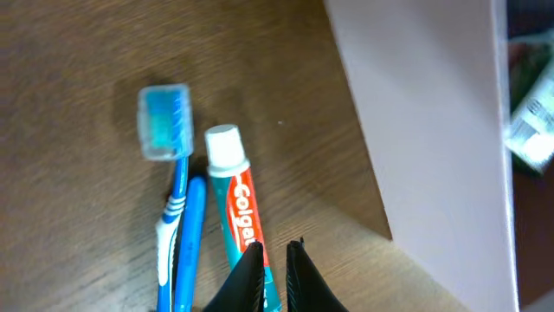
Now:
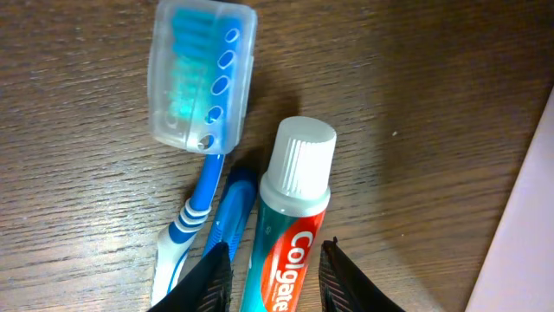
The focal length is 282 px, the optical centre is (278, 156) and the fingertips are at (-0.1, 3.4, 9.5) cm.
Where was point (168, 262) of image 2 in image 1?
[165, 237]
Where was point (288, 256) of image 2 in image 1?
[237, 205]
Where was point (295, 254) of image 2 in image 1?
[242, 202]
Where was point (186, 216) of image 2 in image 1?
[171, 204]
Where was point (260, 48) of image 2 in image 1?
[192, 100]
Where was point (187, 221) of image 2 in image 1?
[172, 207]
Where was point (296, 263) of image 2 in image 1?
[246, 209]
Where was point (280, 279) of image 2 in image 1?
[240, 224]
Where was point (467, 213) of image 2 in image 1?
[350, 157]
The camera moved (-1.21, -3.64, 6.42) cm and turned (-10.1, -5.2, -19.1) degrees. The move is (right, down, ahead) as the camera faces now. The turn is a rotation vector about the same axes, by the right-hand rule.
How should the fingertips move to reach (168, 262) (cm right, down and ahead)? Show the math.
In image 1: (165, 237)
Lens distortion: small
Corrected for the turn = (165, 237) rotated by (10.1, 5.2, 19.1) degrees = (185, 150)
Parallax in y = 150 - 262 = -112 px
Pixels from centre = 150 - 156 = -6 px
Depth = (focal length * move down - pixels from centre * move ahead) / parallax = (282 * (-3.64) - (-6) * 6.42) / (-112) = (-1026.48 - (-38.52)) / (-112) = -987.96 / (-112) = 8.8 cm
Right of the camera = (x - centre x) * depth / focal length = (168 - 278) * 8.8 / 282 = -3.4 cm
Down from the camera = (y - centre y) * depth / focal length = (262 - 156) * 8.8 / 282 = 3.3 cm
Offset = (right, down, depth) - fingertips = (-3.4, 3.3, 8.8) - (-0.1, 3.4, 9.5) = (-3.3, -0.1, -0.7) cm
Between the fingers? maybe
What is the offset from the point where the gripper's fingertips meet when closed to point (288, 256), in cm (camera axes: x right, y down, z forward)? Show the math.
In image 1: (237, 205)
Lens distortion: small
Corrected for the turn = (237, 205) rotated by (10.1, 5.2, 19.1) degrees = (257, 144)
Parallax in y = 144 - 256 = -112 px
Pixels from centre = 144 - 156 = -12 px
Depth = (focal length * move down - pixels from centre * move ahead) / parallax = (282 * (-3.64) - (-12) * 6.42) / (-112) = (-1026.48 - (-77.04)) / (-112) = -949.44 / (-112) = 8.5 cm
Right of the camera = (x - centre x) * depth / focal length = (288 - 278) * 8.5 / 282 = 0.3 cm
Down from the camera = (y - centre y) * depth / focal length = (256 - 156) * 8.5 / 282 = 3.0 cm
Offset = (right, down, depth) - fingertips = (0.3, 3.0, 8.5) - (-0.1, 3.4, 9.5) = (0.4, -0.4, -1.0) cm
Between the fingers? yes
